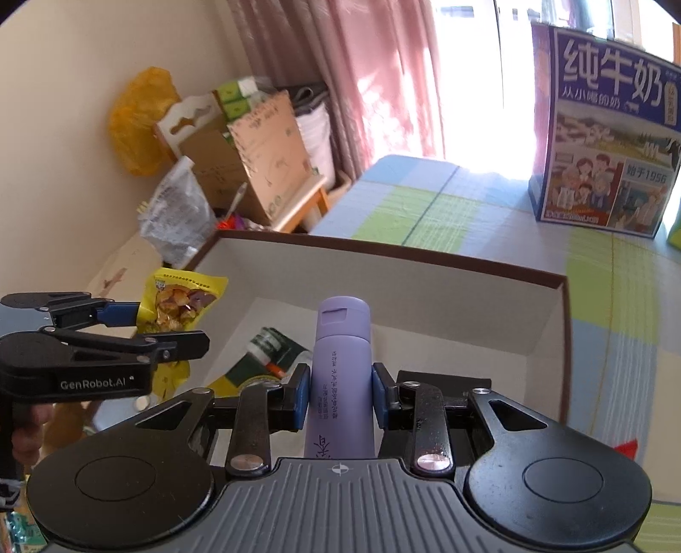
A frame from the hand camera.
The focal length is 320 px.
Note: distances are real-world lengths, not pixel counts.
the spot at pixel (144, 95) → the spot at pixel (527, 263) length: 144.0 cm.
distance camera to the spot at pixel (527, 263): 34.3 cm.
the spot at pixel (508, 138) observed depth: 122.6 cm.
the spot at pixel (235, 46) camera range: 135.2 cm.
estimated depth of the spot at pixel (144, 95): 93.8 cm.
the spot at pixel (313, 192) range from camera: 123.7 cm.
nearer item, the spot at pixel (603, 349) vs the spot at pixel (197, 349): The spot at pixel (197, 349).
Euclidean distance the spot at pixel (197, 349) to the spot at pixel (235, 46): 194.7 cm.
